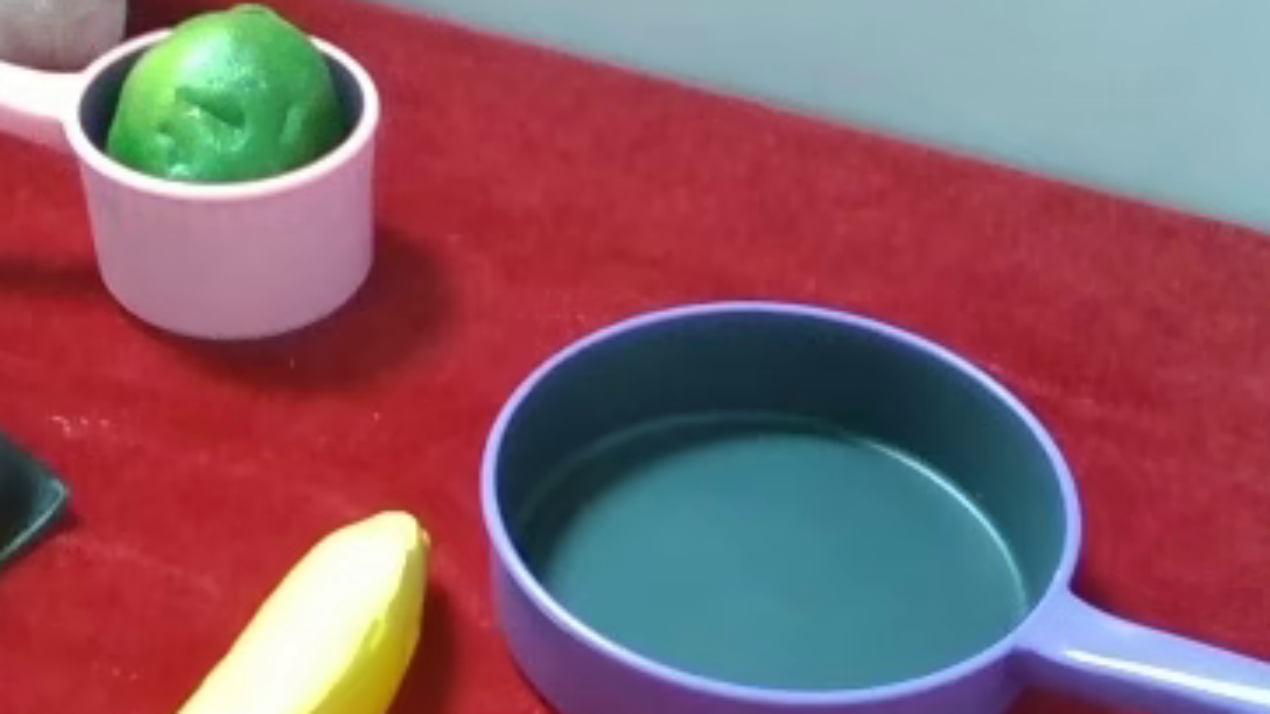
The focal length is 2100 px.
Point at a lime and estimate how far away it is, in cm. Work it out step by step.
Pixel: (225, 103)
Edges: (106, 139), (325, 66)
Apparent size = sqrt((325 - 106)^2 + (139 - 66)^2) = 231 px
True size: about 6.5 cm
Depth = focal length * true size / apparent size = 2100 * 6.5 / 231 = 59.1 cm
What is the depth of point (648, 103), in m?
0.71
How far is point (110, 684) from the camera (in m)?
0.52
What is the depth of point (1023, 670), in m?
0.49
